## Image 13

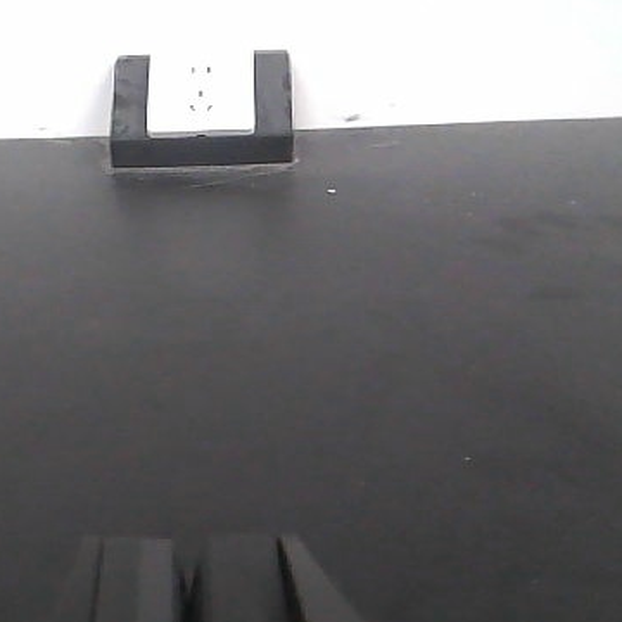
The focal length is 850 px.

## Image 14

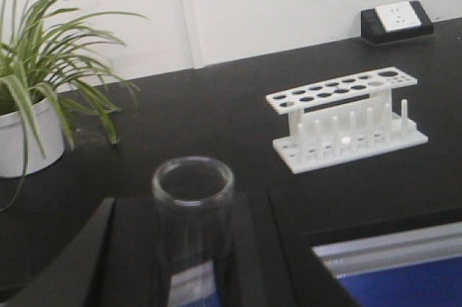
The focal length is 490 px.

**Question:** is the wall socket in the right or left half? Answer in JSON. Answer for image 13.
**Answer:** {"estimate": "left"}

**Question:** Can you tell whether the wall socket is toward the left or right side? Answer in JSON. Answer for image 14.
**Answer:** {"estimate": "right"}

